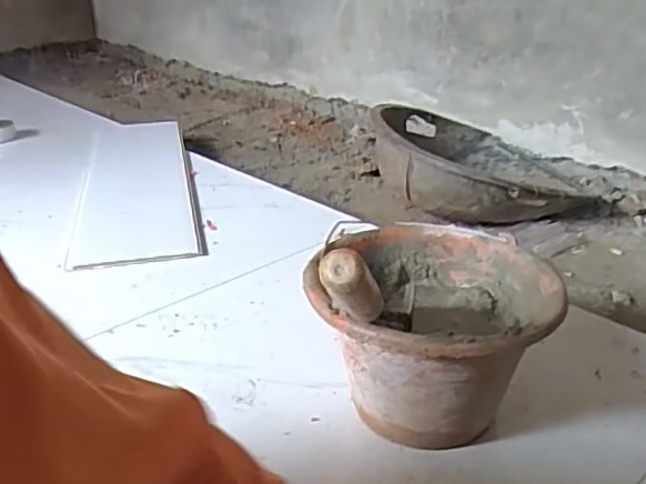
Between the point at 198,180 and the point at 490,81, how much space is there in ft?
2.65

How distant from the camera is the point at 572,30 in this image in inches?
59.57

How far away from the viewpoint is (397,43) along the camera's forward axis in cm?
196.3

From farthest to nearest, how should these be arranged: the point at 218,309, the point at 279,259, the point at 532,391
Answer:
the point at 279,259 > the point at 218,309 > the point at 532,391

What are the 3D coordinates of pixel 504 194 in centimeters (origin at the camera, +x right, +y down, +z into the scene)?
(33.5, -8.7, 122.3)

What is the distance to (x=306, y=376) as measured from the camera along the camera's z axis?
821 millimetres

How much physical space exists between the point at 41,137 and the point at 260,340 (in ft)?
4.41

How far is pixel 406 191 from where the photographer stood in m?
1.33

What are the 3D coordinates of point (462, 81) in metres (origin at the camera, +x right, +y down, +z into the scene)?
(0.380, -0.438, 1.806)

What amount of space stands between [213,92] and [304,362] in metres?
2.22

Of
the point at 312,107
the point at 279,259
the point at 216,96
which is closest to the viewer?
the point at 279,259

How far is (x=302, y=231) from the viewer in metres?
1.20

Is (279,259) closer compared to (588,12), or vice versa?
(279,259)

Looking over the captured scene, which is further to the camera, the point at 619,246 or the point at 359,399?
the point at 619,246

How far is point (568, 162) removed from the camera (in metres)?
1.62

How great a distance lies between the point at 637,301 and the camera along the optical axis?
3.569 feet

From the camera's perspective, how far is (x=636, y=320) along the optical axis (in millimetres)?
1049

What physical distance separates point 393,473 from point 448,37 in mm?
1393

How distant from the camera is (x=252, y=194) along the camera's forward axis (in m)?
1.43

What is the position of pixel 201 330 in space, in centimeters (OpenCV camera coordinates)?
(-17.1, 12.4, 93.2)

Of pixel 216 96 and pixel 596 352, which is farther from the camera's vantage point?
pixel 216 96

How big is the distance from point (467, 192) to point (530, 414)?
1.874 ft

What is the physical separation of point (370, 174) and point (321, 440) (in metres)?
1.03
